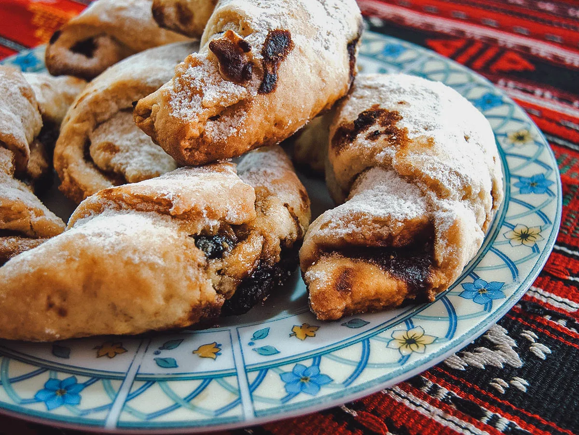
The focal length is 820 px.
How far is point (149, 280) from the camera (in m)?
0.23
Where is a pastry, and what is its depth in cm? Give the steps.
Position in the image: (400, 196)
Edges: (353, 312), (444, 86)
Apparent size = √((444 − 353)² + (312 − 86)²) = 244 px
Physical size ≈ 7.5 cm
Distance from the camera = focal length × physical size / apparent size = 820 × 7.5 / 244 = 25.2 cm
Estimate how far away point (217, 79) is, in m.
0.25
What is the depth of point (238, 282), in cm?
24.4
